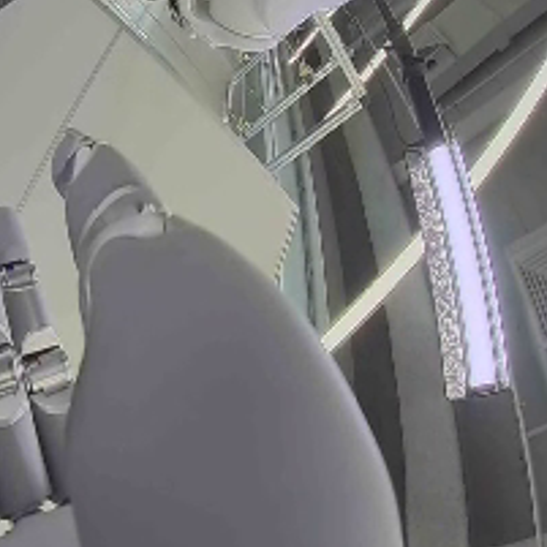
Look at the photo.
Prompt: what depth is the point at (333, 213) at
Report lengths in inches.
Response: 123.2 inches.

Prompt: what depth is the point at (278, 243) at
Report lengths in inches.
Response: 67.1 inches.

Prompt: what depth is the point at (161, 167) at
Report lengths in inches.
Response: 49.5 inches.

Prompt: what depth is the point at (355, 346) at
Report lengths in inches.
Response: 105.9 inches.

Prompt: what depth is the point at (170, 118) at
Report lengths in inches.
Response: 49.3 inches.

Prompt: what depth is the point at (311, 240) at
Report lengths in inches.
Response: 116.2 inches.

